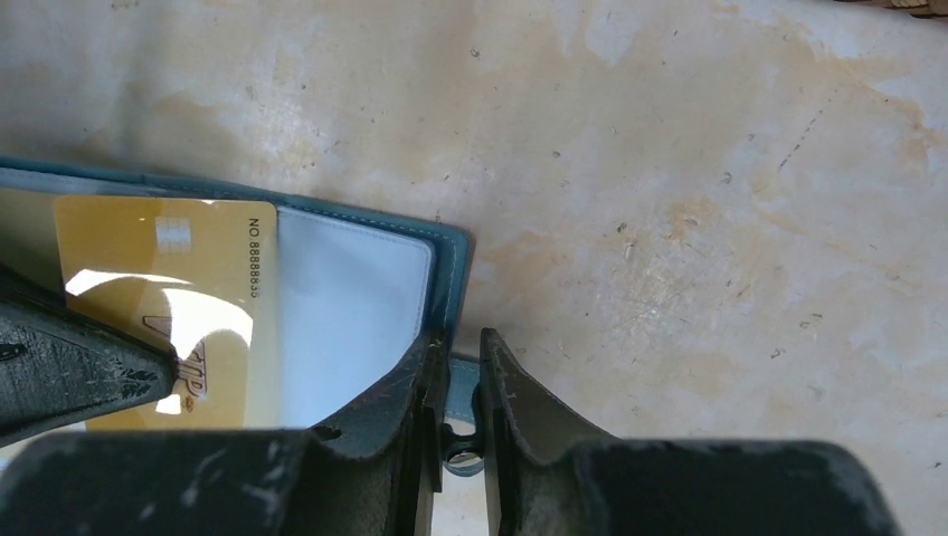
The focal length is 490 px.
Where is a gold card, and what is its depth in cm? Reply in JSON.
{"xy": [169, 259], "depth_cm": 14.1}
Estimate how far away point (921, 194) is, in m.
0.130
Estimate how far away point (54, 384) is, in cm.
13.0
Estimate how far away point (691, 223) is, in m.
0.139
